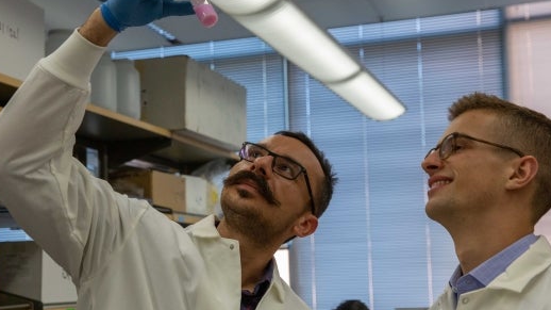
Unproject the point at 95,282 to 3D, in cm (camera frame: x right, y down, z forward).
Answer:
(-39, 27, 150)

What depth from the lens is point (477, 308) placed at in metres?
1.46

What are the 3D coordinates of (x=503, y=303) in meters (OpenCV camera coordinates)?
(0.47, 0.30, 1.44)

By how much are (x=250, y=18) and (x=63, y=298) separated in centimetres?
127

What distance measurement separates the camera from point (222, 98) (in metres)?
3.52

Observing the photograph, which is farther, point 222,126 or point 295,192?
point 222,126

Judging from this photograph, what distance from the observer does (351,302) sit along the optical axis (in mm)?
3892

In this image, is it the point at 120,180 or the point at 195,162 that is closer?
the point at 120,180

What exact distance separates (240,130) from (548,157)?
223cm

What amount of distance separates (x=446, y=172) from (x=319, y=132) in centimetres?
355

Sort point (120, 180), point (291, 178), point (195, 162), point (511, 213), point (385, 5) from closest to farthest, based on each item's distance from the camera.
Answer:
point (511, 213) → point (291, 178) → point (120, 180) → point (195, 162) → point (385, 5)

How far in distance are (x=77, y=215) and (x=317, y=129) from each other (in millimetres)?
3909

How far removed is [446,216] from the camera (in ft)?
5.35

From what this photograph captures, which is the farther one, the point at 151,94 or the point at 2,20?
the point at 151,94

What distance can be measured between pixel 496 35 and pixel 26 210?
4234mm

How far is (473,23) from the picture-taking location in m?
4.95

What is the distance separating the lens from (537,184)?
5.23 feet

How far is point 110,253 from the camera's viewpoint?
1507 mm

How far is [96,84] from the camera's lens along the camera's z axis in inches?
110

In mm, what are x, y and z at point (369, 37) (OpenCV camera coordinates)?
(699, -869, 5176)

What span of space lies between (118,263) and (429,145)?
3.74m

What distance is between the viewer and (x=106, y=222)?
1483mm

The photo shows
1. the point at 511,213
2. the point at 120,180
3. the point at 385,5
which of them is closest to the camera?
the point at 511,213
